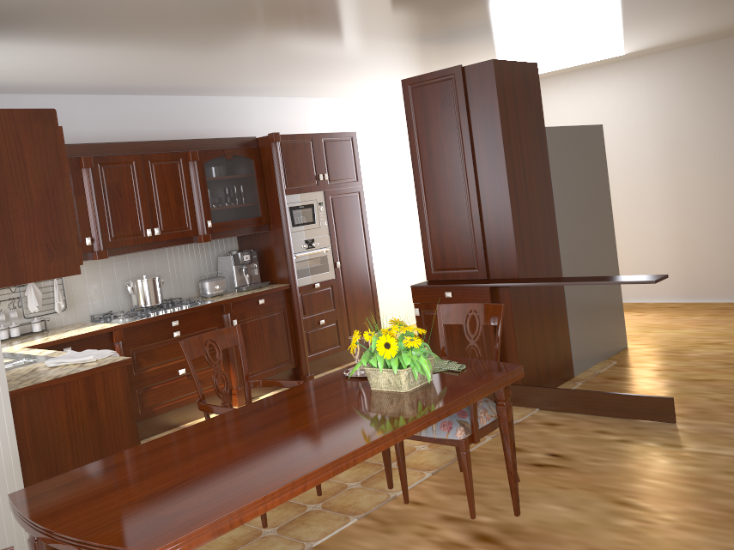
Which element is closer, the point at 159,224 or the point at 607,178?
the point at 159,224

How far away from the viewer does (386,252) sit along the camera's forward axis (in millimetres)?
7978

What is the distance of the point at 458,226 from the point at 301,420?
9.14ft

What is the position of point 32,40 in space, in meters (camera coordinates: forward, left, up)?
(3.80, 1.70, 1.19)

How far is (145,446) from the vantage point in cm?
243

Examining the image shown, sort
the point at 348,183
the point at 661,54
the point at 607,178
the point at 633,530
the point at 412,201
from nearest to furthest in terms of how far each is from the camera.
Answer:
the point at 633,530 → the point at 607,178 → the point at 348,183 → the point at 661,54 → the point at 412,201

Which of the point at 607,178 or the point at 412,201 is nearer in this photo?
the point at 607,178

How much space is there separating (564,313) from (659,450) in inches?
60.2

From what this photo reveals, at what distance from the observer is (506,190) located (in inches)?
188

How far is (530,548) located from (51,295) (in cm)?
377

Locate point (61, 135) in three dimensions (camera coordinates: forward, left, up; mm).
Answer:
(3522, 1424, 649)

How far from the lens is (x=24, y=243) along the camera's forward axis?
3391 mm

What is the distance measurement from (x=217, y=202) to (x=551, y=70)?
3.78 metres

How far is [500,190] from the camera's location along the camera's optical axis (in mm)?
4797

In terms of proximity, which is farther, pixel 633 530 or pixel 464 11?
pixel 464 11

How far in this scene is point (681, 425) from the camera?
163 inches

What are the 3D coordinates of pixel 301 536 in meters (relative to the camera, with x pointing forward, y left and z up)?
(3.40, 0.29, -1.15)

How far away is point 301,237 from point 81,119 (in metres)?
1.92

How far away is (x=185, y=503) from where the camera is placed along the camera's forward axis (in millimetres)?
1914

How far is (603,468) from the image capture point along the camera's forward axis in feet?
12.2

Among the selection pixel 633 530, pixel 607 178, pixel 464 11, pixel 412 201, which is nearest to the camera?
pixel 633 530

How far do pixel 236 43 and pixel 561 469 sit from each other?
2986 mm

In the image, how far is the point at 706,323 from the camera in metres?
6.46
